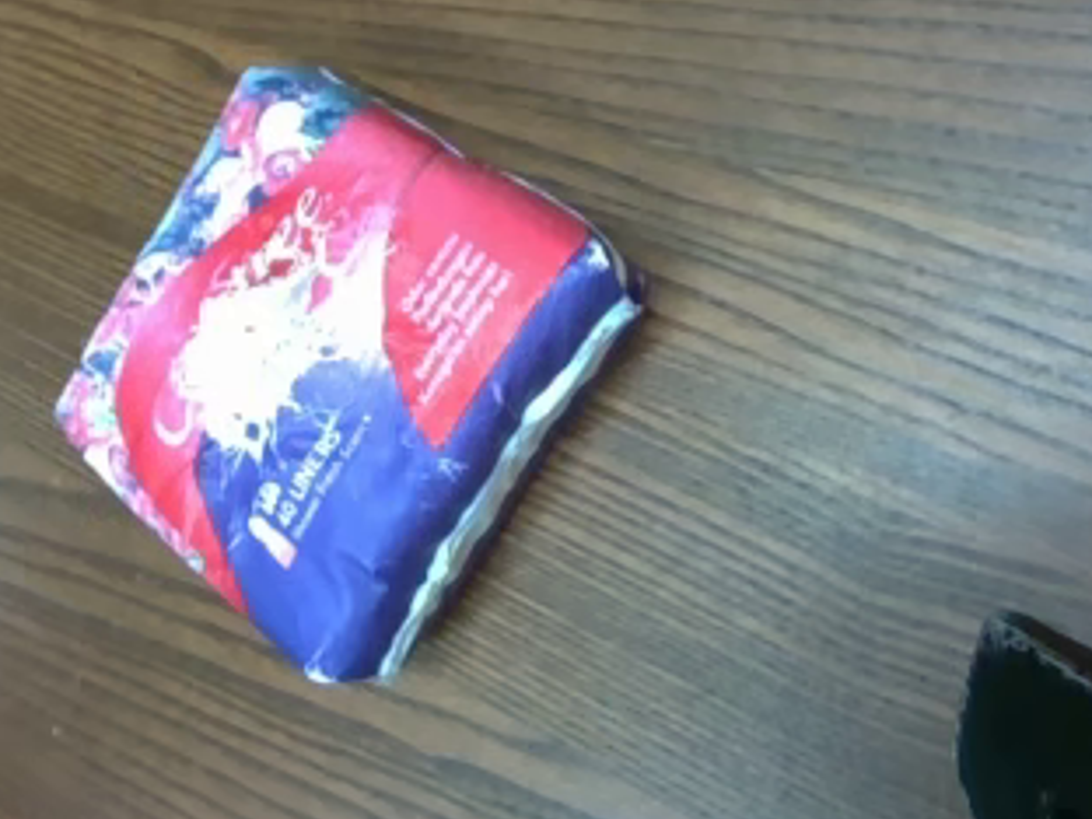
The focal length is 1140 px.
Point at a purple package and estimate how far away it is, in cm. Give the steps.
Pixel: (372, 313)
Opposite edges: (191, 565), (465, 159)
Span in pixels = √((465 − 191)² + (565 − 159)²) = 490 px
True span ≈ 13.1 cm
Depth = focal length × true span / span in pixels = 1140 × 13.1 / 490 = 30.5 cm
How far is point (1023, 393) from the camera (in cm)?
26.3
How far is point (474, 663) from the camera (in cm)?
31.9
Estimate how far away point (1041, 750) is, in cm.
8.3
